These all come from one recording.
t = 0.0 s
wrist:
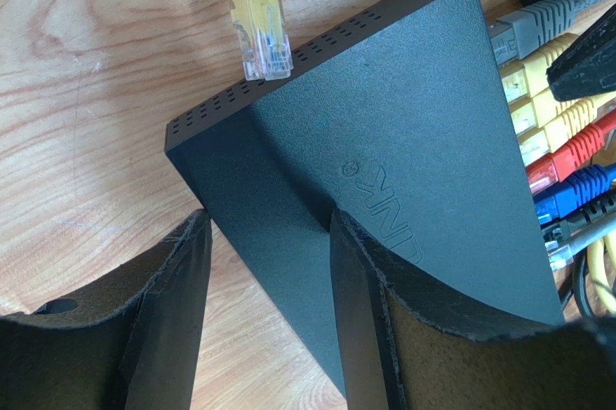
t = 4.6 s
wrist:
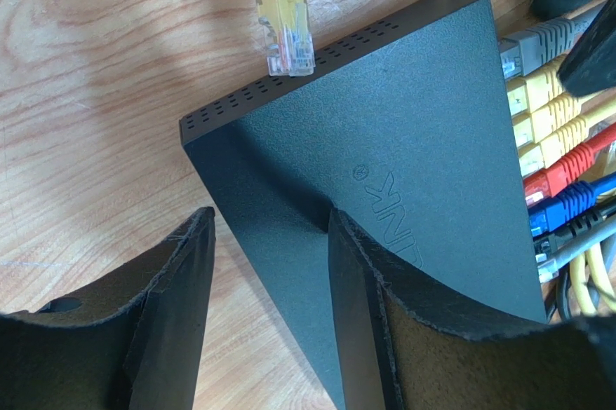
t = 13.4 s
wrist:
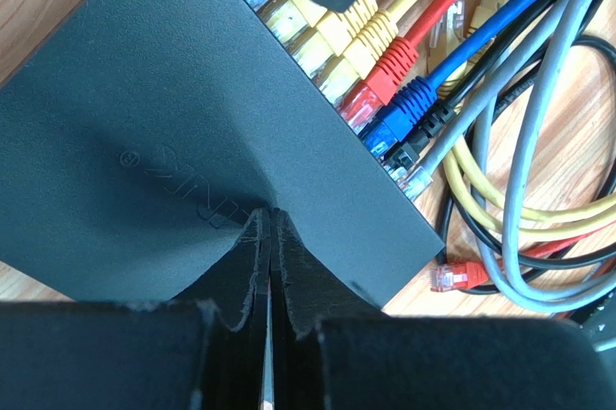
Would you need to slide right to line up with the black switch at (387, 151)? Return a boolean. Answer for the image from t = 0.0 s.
True

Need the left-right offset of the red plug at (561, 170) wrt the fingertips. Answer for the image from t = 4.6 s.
112 mm to the right.

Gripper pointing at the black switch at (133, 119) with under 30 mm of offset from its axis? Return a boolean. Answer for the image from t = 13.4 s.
False

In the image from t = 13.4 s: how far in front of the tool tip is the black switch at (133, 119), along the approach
8 mm.

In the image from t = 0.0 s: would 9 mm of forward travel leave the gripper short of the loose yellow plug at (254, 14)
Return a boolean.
True

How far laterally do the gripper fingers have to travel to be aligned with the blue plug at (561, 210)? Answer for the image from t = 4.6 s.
116 mm to the right.

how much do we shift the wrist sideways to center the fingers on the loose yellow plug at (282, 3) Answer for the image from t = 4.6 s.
3 mm to the right.

